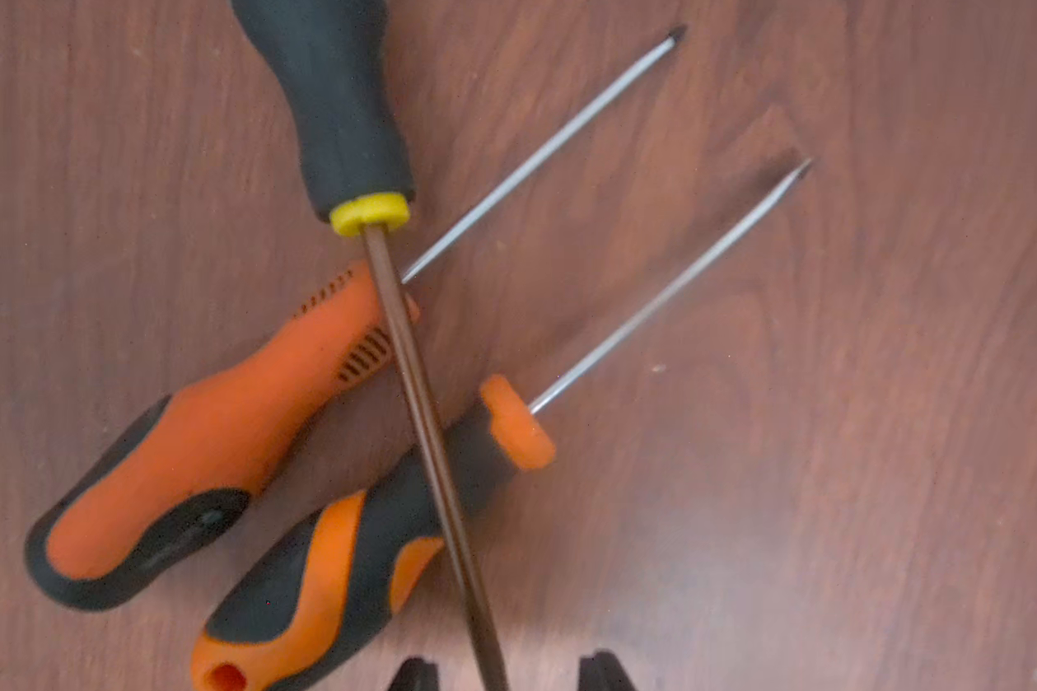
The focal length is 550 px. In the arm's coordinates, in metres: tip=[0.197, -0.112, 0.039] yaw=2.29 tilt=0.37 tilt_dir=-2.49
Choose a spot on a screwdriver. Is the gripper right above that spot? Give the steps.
Screwdriver: pixel (324, 589)
Spot straight below the gripper: (510, 585)
Offset right in the picture: about -0.033 m
Offset up in the picture: about 0.011 m
Picture right, in the arm's axes = (cos(yaw), sin(yaw)) = (cos(2.29), sin(2.29)) = (-0.659, 0.752)
Picture up, in the arm's axes = (-sin(yaw), cos(yaw)) = (-0.752, -0.659)
Move = offset right * picture right + offset up * picture up = -0.033 * (-0.659, 0.752) + 0.011 * (-0.752, -0.659) = (0.013, -0.032) m
Goal = tip + move = (0.197, -0.112) + (0.013, -0.032) = (0.210, -0.144) m
Distance to move = sqrt(0.013^2 + (-0.032)^2) = 0.035 m
Lined up (within 0.02 m)? 0.035 >= 0.02, so no
